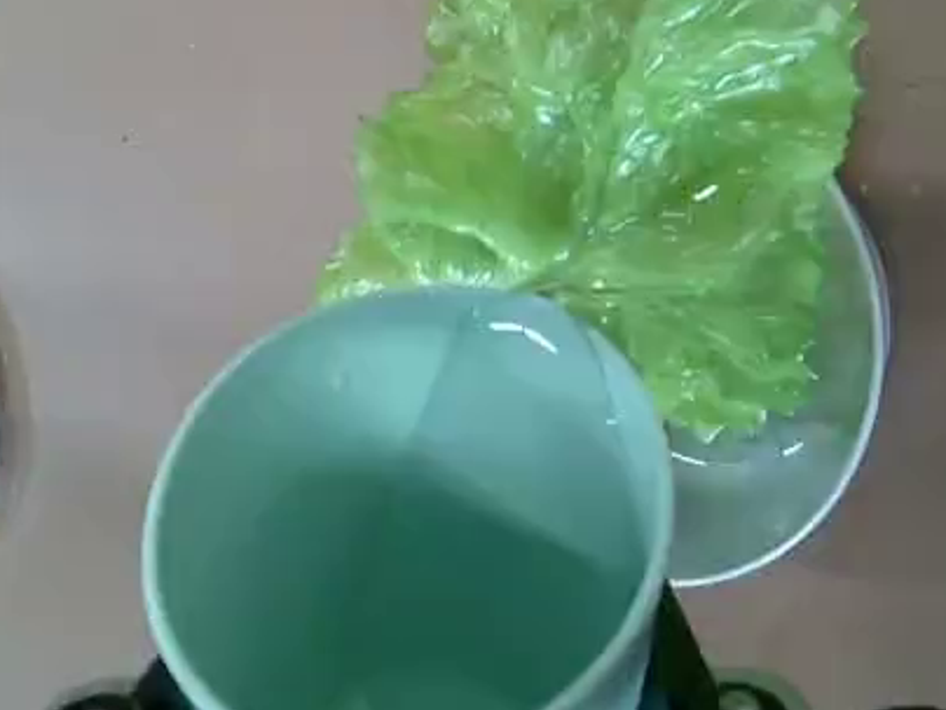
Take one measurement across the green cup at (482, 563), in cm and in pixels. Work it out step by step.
Actual size ≈ 6.6 cm
Opposite edges: (144, 563), (666, 563)
Size in pixels = 666 − 144 = 522 px
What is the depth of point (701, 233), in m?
0.187
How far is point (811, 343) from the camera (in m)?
0.181
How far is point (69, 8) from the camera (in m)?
0.459
